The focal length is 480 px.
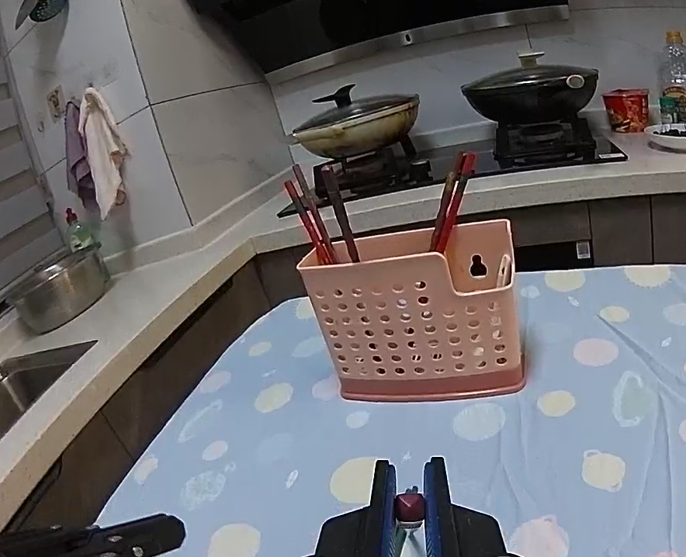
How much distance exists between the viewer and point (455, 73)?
1.271 metres

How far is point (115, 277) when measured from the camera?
1158mm

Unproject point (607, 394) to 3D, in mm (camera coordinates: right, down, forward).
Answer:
(225, 95, 359)

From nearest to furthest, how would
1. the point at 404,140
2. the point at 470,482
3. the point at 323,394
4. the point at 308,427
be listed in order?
1. the point at 470,482
2. the point at 308,427
3. the point at 323,394
4. the point at 404,140

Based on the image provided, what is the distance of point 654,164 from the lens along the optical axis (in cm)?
73.5

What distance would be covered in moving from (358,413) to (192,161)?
0.840m

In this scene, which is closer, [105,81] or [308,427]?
[308,427]

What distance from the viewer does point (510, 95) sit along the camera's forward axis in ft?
3.023

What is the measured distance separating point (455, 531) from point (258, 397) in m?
0.466

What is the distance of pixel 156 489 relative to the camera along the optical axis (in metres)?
0.428

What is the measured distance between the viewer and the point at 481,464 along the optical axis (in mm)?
339

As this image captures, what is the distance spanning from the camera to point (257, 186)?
4.350ft

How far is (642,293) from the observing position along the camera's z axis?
479 mm

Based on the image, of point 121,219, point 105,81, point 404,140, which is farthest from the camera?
point 404,140

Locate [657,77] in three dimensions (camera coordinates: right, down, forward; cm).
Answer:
(84.6, -61.7, 106.5)

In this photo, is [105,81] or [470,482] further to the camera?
[105,81]

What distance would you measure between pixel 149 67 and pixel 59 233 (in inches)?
21.46

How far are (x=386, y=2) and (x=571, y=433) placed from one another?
1178 mm

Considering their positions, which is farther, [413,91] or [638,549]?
[413,91]

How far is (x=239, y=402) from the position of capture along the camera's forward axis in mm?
531

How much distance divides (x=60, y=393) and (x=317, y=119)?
0.837m

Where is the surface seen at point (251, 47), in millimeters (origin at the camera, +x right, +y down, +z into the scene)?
(-283, -683, 1286)

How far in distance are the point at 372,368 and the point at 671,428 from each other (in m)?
0.274
